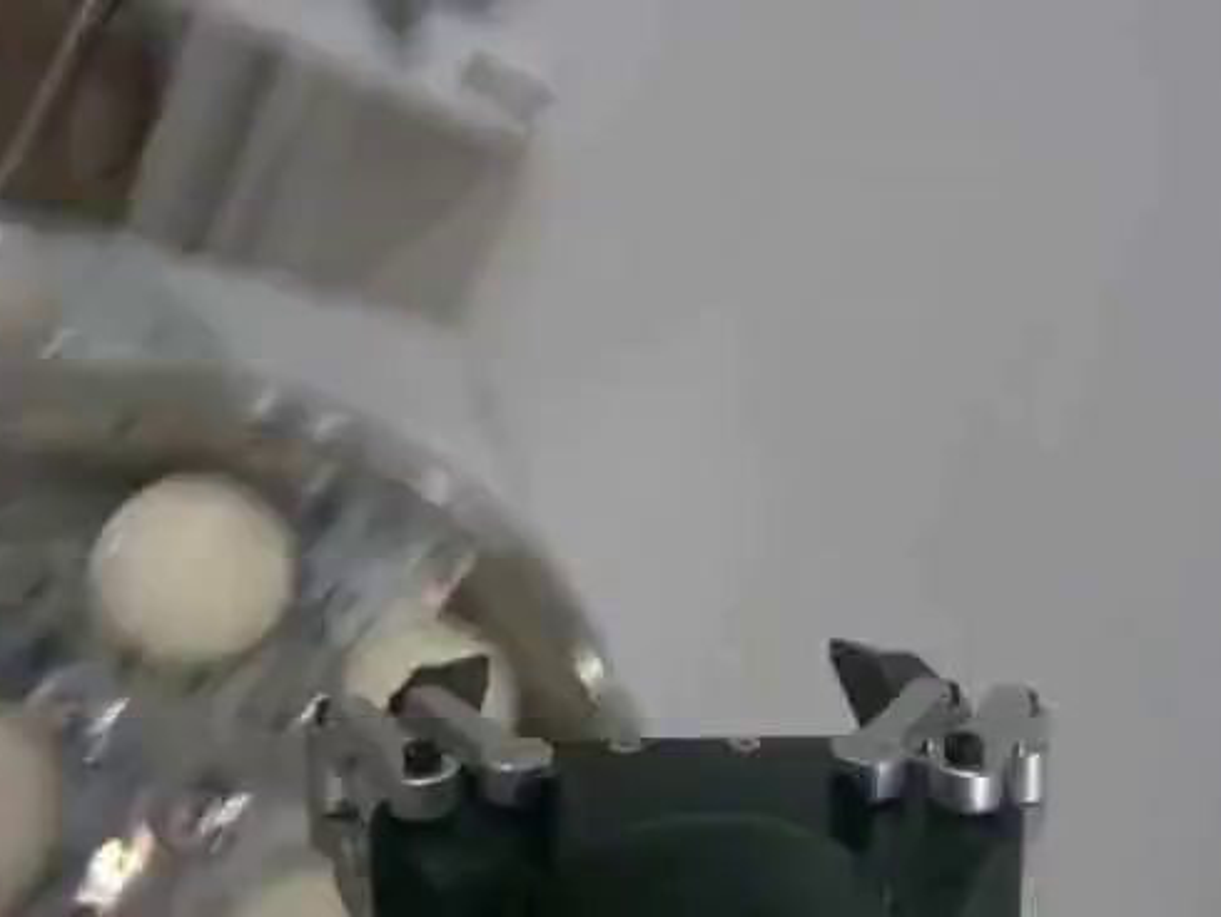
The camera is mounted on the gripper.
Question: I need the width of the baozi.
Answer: ~69 millimeters

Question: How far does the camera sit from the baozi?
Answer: ~286 millimeters

